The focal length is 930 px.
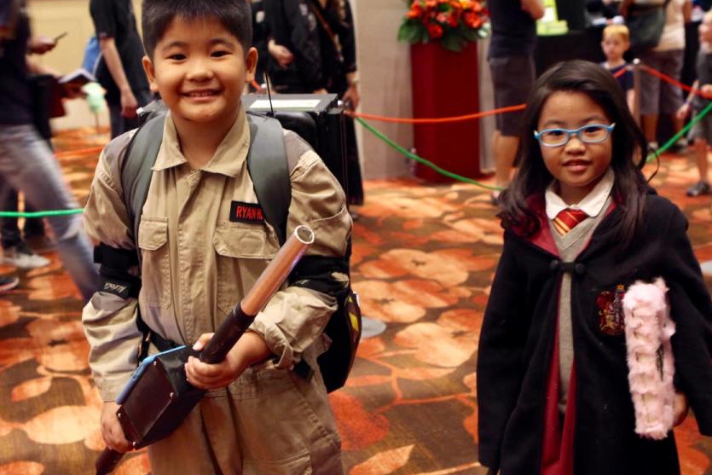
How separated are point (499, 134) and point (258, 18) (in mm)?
1826

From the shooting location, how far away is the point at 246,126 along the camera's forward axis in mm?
1770

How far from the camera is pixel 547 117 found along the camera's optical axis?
1.95 m

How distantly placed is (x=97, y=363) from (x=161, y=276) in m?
0.22

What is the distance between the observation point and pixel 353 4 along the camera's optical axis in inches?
283

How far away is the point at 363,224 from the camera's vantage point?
6.10 m

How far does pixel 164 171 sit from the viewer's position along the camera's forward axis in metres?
1.74

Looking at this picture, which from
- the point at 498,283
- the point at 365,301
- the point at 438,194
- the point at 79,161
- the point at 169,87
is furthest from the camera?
the point at 79,161

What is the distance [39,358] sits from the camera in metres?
4.09

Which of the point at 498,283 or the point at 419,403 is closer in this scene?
the point at 498,283

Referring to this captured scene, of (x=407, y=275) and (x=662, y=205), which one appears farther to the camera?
(x=407, y=275)

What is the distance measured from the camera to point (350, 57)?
18.7 ft

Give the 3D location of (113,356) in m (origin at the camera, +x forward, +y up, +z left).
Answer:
(1.80, -0.23, 0.47)

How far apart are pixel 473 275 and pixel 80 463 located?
2418mm

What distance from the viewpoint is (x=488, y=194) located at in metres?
6.82

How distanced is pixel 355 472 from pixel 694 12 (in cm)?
731

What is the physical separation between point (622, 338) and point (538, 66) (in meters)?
6.25

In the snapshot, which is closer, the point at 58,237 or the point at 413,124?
the point at 58,237

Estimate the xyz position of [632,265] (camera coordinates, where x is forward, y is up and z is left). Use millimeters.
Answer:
(1853, -56, -553)

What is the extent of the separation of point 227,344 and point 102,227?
442 millimetres

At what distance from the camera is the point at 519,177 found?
6.74 ft

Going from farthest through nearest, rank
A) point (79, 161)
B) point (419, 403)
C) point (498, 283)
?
1. point (79, 161)
2. point (419, 403)
3. point (498, 283)

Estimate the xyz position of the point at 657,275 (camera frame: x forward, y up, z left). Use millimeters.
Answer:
(1865, -77, -606)
